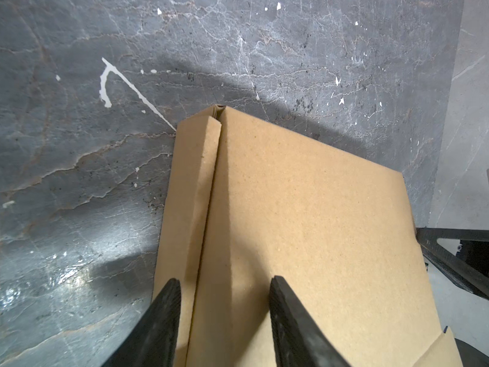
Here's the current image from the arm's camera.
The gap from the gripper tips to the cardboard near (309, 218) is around 2.5 in.
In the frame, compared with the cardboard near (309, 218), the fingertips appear lower.
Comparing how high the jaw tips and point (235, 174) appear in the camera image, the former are lower.
